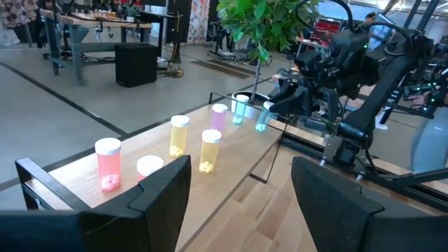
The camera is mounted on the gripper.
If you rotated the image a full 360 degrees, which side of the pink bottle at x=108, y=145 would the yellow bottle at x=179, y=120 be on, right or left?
Right.
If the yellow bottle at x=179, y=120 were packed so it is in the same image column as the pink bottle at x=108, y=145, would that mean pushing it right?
No.
